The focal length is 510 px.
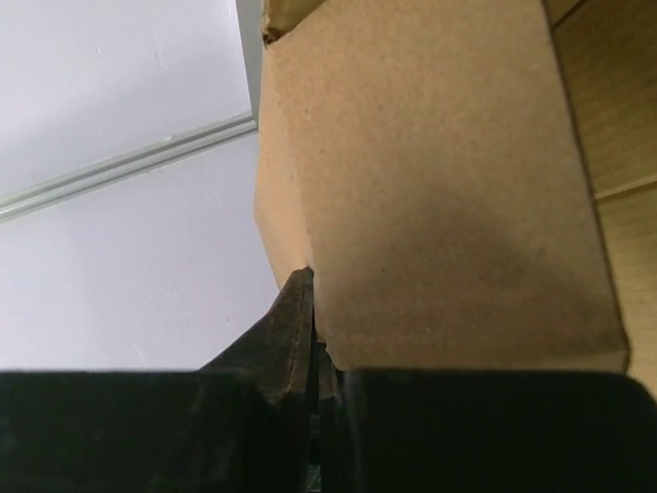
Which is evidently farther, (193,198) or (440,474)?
(193,198)

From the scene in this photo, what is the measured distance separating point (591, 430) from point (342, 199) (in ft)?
0.207

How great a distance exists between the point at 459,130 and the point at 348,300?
34mm

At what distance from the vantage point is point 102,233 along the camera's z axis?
808mm

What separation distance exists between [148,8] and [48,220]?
41.0cm

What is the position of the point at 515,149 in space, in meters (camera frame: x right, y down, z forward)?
(0.026, -0.014, 0.071)

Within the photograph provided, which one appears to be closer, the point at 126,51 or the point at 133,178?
the point at 126,51

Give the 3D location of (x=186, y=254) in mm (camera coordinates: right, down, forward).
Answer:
(-224, 12, 804)

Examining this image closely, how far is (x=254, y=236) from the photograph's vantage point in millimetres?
816

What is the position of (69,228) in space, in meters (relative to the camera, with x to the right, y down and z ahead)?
(-0.412, -0.029, 0.808)

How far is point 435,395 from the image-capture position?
0.112 feet

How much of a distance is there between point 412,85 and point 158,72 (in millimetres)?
669

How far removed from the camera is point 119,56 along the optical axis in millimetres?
622

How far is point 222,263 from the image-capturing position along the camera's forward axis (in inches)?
31.58

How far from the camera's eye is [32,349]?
0.756 meters

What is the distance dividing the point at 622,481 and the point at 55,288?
0.870 meters

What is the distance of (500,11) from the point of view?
0.072 m

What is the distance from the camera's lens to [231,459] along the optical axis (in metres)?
0.036

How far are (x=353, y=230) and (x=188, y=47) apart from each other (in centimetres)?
64.4

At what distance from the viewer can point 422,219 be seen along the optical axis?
0.081m

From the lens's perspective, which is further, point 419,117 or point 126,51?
point 126,51

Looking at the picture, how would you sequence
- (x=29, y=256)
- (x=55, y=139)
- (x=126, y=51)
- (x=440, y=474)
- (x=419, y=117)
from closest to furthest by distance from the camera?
(x=440, y=474), (x=419, y=117), (x=126, y=51), (x=55, y=139), (x=29, y=256)

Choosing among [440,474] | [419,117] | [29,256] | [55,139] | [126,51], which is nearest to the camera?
[440,474]
